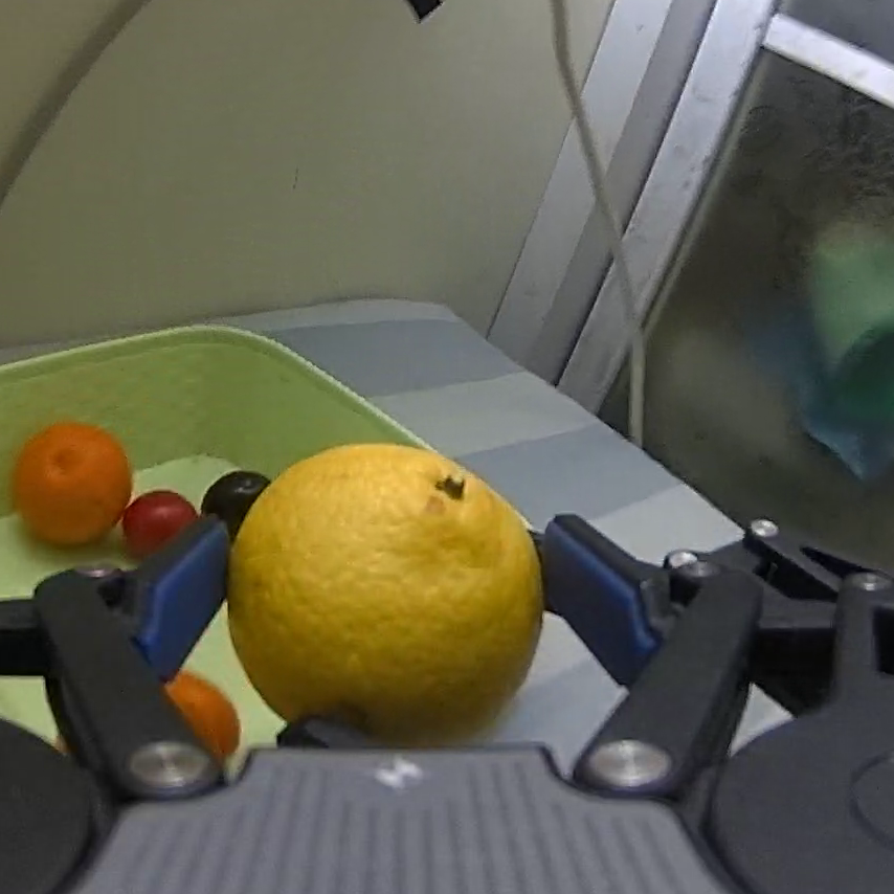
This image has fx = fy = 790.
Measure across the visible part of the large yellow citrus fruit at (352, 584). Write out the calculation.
Physical size ≈ 5.4 cm
Opposite edges: (232, 557), (539, 627)
Apparent size = sqrt((539 - 232)^2 + (627 - 557)^2) = 315 px
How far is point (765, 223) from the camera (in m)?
0.493
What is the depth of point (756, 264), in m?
0.504
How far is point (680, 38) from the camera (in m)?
0.483
